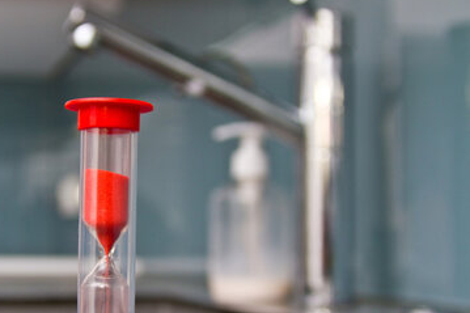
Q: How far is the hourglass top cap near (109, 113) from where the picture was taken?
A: 351mm
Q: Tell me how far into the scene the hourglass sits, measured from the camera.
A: 361mm
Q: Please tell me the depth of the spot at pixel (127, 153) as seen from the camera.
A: 358mm
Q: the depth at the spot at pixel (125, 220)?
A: 353mm
